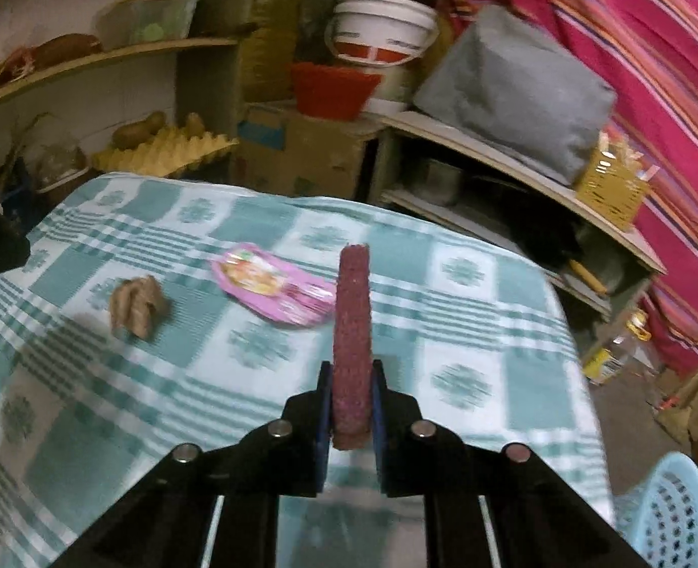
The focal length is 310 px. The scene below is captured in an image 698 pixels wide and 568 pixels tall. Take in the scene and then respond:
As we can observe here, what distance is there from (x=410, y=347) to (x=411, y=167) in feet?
2.130

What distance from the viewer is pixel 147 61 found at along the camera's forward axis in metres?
0.526

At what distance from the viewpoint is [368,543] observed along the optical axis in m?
0.130

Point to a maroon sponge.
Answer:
(352, 340)

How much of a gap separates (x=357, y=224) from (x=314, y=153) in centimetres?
34.9

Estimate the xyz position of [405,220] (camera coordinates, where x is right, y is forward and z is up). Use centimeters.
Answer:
(6.6, 35.9, 7.5)

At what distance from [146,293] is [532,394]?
1.038ft

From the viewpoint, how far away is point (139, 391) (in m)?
0.170

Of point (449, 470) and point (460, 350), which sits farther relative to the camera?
point (460, 350)

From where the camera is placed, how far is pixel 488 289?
0.321 m

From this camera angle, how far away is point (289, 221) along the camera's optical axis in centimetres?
33.8

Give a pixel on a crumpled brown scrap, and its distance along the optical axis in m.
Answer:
(136, 307), 0.186 m

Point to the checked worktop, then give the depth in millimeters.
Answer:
(475, 320), 281 millimeters

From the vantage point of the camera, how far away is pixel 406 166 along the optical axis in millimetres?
785

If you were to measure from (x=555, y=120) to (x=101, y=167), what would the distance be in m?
1.032

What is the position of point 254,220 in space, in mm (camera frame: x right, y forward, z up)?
(-105, 333, 71)

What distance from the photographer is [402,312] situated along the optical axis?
0.901ft

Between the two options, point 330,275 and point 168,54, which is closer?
point 330,275

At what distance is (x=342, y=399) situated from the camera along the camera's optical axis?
3.84 inches

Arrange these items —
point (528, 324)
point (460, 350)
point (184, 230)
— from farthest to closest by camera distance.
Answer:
point (184, 230) → point (528, 324) → point (460, 350)

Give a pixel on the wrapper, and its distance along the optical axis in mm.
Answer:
(273, 285), 253 mm
